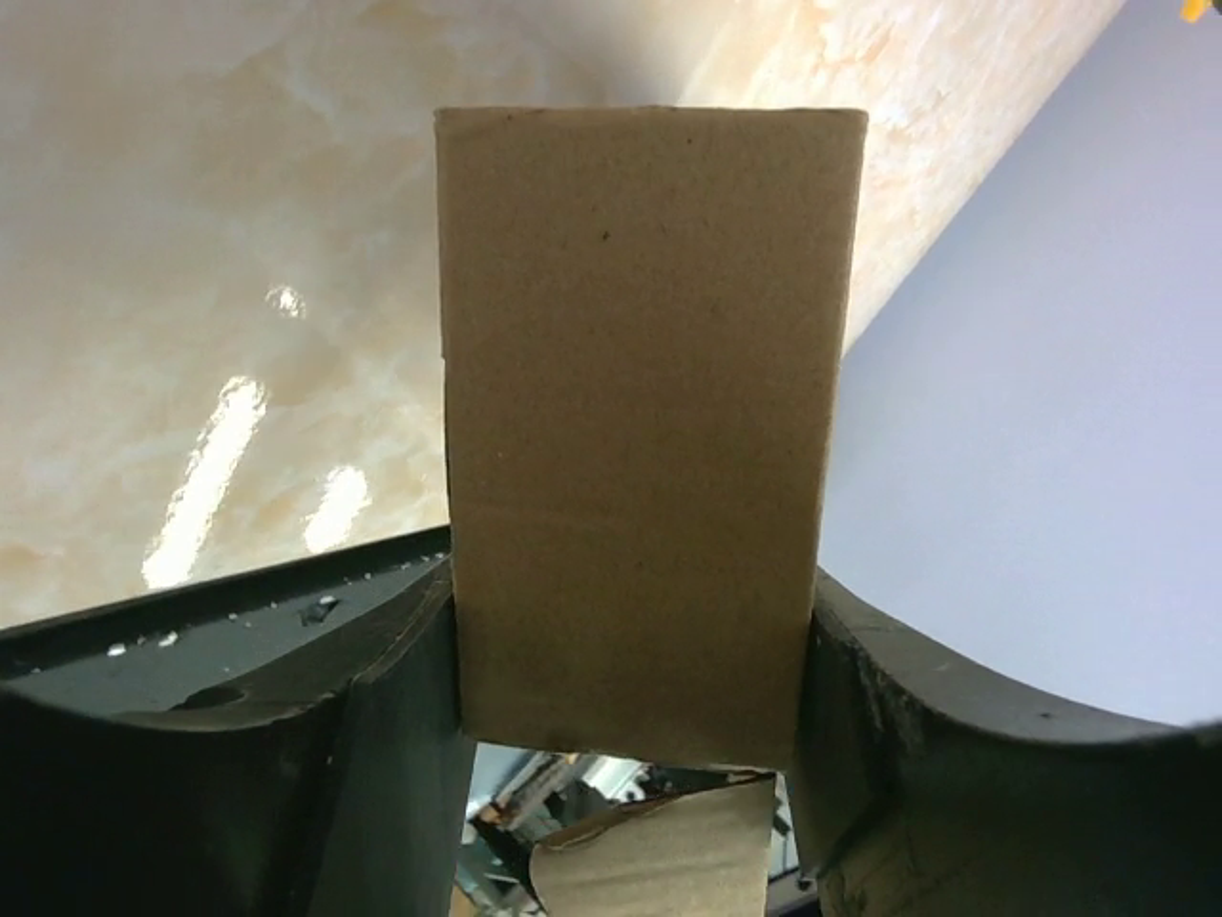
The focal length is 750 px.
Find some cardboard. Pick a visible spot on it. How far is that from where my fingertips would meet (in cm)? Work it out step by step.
Where the fingertips would meet: pixel (625, 556), depth ≈ 14.9 cm
Cardboard: pixel (646, 258), depth ≈ 9.1 cm
Ahead = object depth − fingertip depth = 9.1 − 14.9 = -5.8 cm
Right of the fingertips ≈ 0.2 cm
Down from the fingertips ≈ -4.4 cm
Total distance = √(ahead² + right² + down²) = √((-5.8)² + 0.2² + (-4.4)²) = 7.3 cm
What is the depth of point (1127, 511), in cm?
71.4
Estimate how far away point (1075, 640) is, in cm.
74.6
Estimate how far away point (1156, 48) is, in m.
0.673
